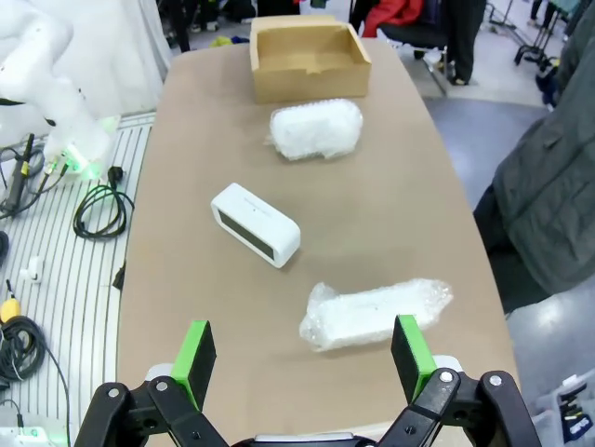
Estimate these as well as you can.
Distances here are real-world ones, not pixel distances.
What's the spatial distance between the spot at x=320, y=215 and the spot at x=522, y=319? 1432 millimeters
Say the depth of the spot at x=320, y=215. 551 millimeters
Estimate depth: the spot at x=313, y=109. 556 millimeters
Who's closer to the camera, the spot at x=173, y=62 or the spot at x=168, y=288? the spot at x=168, y=288
